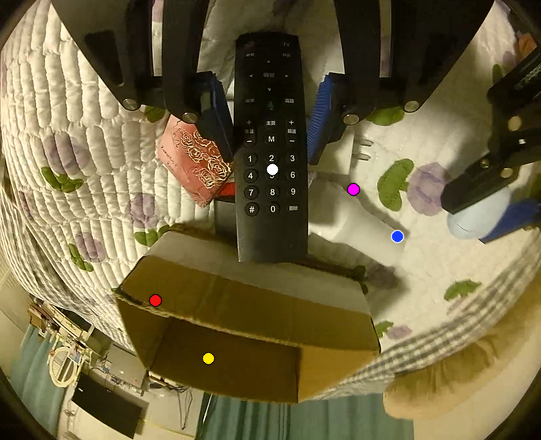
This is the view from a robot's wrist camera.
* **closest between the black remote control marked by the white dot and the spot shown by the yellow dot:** the black remote control marked by the white dot
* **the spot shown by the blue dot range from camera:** 15.3 centimeters
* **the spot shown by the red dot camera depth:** 11.6 centimeters
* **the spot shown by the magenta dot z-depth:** 16.7 centimeters
